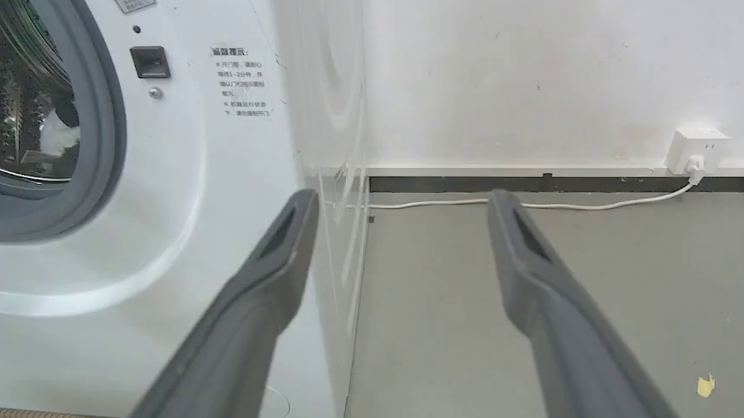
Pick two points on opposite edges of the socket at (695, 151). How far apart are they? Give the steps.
Physical span ≈ 10.9 cm
Endpoints: (671, 143), (719, 160)
Span in the image = √((719 - 671)² + (160 - 143)²) = 51 px
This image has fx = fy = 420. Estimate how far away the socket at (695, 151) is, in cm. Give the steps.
Distance from the camera = focal length · physical span / span in the image = 420 · 10.9 / 51 = 89.8 cm
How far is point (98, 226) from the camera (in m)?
0.372
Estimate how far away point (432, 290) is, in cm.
74.0
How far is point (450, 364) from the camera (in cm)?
62.2
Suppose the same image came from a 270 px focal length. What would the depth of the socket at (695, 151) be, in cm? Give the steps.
Distance from the camera = focal length · physical span / span in the image = 270 · 10.9 / 51 = 57.7 cm
